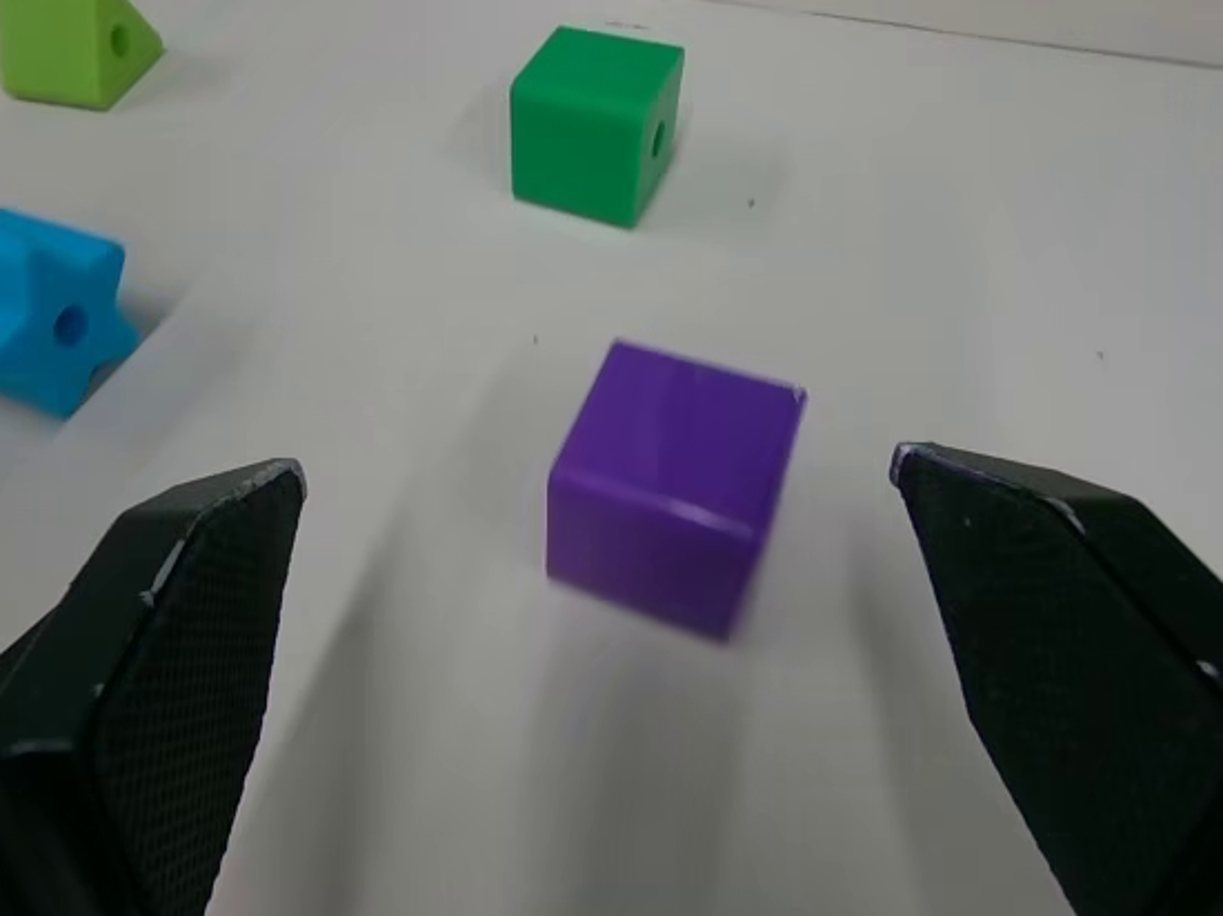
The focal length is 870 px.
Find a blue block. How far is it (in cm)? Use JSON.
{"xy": [5, 290], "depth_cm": 13.7}
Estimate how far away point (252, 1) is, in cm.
26.1
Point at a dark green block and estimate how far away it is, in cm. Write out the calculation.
Position in the image: (597, 94)
Edges: (574, 212), (607, 35)
Size in the image = sqrt((607 - 574)^2 + (212 - 35)^2) = 180 px
Physical size: about 3.7 cm
Distance from the camera = focal length * physical size / size in the image = 870 * 3.7 / 180 = 17.9 cm
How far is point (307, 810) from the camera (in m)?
0.106
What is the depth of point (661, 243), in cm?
17.9
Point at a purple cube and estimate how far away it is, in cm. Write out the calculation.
Position in the image: (672, 465)
Edges: (626, 604), (705, 365)
Size in the image = sqrt((705 - 626)^2 + (604 - 365)^2) = 252 px
Physical size: about 3.5 cm
Distance from the camera = focal length * physical size / size in the image = 870 * 3.5 / 252 = 12.1 cm
